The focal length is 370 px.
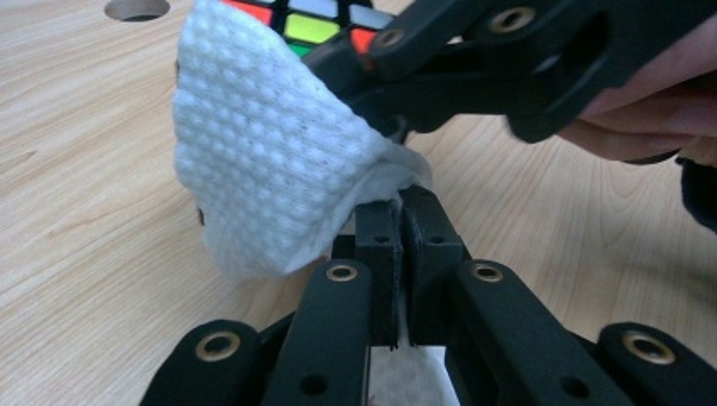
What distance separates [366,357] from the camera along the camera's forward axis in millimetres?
52

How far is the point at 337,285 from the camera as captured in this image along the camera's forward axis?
0.07 m

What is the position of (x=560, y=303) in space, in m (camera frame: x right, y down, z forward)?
(0.097, 0.048, 0.175)

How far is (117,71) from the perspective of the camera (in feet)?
0.82

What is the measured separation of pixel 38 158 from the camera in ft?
0.65

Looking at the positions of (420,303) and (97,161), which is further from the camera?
(97,161)

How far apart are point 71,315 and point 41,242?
0.04 m

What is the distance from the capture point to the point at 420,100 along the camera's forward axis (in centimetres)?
7.3

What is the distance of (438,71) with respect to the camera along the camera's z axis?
0.07m

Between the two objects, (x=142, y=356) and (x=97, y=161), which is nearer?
(x=142, y=356)

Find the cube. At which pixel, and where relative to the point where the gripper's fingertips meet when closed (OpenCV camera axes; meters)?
[313, 21], offset (-0.022, -0.059, -0.010)

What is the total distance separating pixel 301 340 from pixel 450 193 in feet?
0.56

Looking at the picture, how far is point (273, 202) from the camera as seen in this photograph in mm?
94

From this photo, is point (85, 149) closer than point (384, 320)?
No

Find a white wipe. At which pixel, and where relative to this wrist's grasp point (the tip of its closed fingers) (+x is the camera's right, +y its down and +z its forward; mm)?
(261, 159), offset (-33, -18, -23)

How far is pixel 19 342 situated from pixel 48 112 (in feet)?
0.48

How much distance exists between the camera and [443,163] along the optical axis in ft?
0.75

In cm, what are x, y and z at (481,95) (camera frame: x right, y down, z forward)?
(2.2, -1.9, 6.5)

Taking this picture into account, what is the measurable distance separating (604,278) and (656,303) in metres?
0.03
